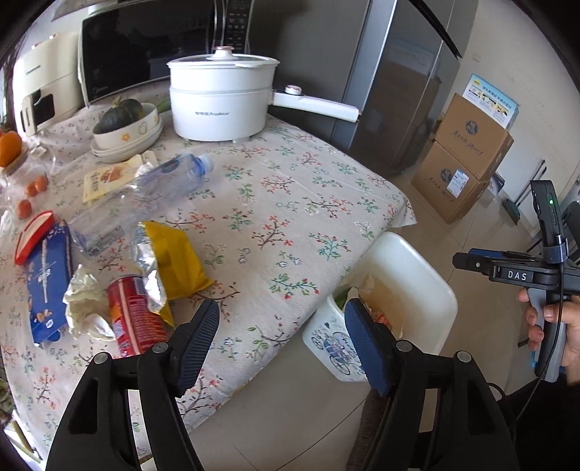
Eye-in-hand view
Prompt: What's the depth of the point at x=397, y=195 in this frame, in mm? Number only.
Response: 405

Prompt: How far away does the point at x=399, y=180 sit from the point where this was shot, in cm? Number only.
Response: 109

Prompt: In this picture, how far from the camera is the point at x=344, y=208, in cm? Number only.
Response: 35

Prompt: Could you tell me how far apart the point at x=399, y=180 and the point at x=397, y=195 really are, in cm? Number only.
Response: 84

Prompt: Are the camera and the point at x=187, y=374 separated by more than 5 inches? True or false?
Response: False

